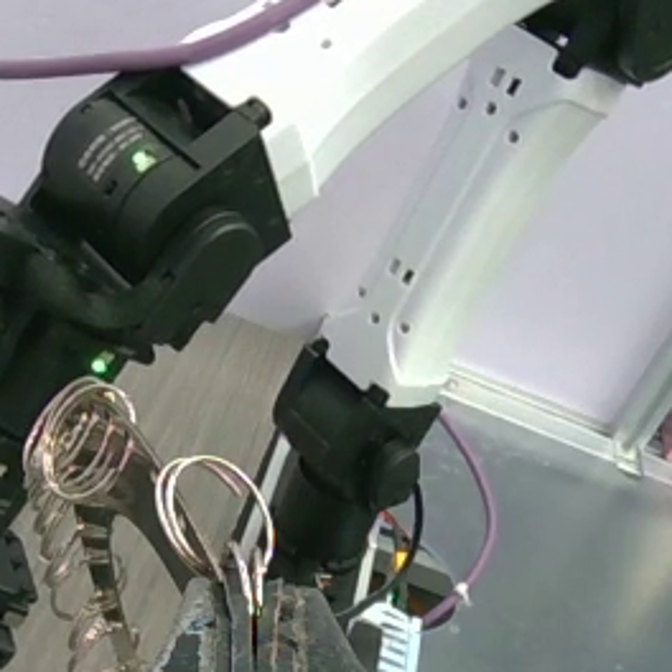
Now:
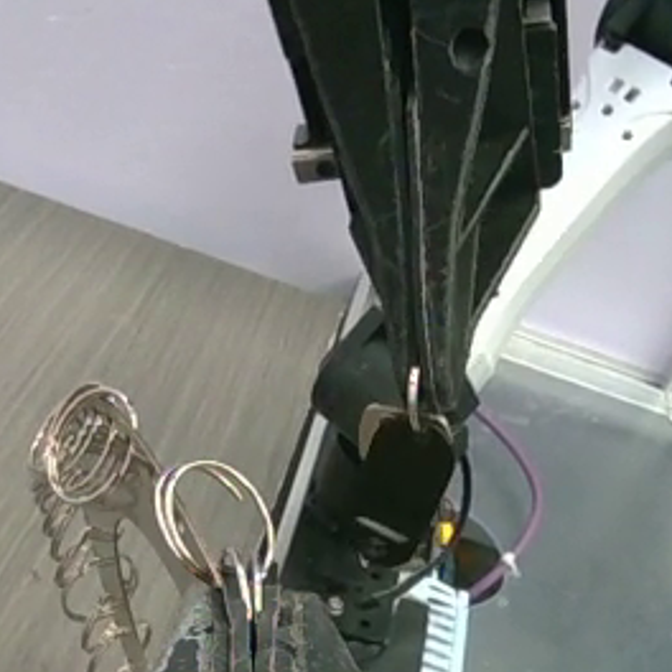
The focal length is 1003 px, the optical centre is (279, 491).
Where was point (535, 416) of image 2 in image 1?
[489, 456]
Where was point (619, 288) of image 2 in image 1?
[571, 339]
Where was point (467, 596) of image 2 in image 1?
[419, 622]
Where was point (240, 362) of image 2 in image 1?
[205, 392]
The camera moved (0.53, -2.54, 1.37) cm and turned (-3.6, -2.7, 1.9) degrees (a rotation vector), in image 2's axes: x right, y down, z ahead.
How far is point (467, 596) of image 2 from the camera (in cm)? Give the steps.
In image 1: (419, 622)
Lens distortion: small
Without the rotation = (419, 622) rotated by (3.6, 2.7, -1.9) degrees = (470, 554)
Shift in y = 554 − 596 = -42 px
Pixels from centre = 554 − 491 = 63 px
Depth = (focal length × move down − pixels from centre × move ahead) ÷ shift = (1003 × (-2.54) − 63 × 1.37) ÷ (-42) = (-2547.62 − 86.31) ÷ (-42) = -2633.93 ÷ (-42) = 62.7 cm
